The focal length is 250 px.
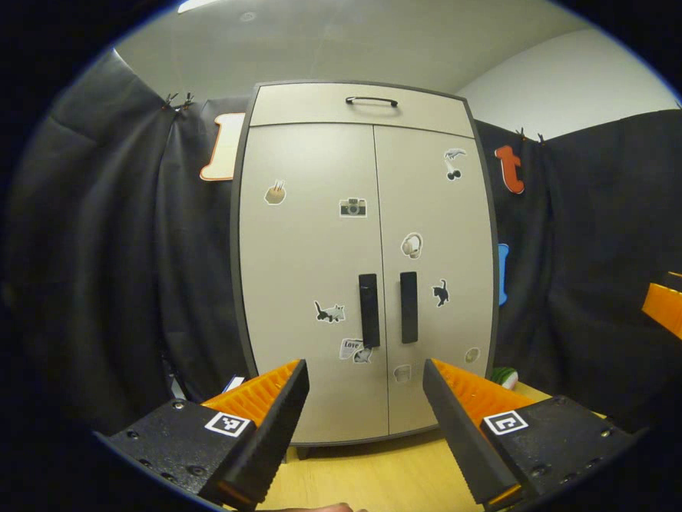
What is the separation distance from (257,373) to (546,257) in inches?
46.53

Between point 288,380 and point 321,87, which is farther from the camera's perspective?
point 321,87

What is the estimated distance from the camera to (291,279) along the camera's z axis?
400 mm

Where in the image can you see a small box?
(234, 383)

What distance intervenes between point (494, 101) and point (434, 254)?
88.47 inches

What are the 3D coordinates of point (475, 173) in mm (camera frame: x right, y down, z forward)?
(273, -196, 427)

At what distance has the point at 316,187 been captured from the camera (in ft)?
1.334

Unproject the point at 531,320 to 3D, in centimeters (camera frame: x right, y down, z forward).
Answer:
(86.7, 34.5, 84.1)

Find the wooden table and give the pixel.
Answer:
(382, 471)

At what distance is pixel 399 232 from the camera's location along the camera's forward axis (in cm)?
41.5

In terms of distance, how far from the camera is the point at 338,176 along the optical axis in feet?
1.347

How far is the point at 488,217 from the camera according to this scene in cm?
43.0

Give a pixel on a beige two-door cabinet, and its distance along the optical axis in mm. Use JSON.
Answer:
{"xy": [306, 282], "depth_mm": 401}

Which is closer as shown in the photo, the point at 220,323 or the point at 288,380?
the point at 288,380

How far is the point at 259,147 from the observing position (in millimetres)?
401

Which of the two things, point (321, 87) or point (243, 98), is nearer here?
point (321, 87)

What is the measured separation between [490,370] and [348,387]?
0.328m

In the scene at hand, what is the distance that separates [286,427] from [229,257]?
0.744 meters

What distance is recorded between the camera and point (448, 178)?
423 mm

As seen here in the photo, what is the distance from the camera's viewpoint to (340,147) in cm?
41.3
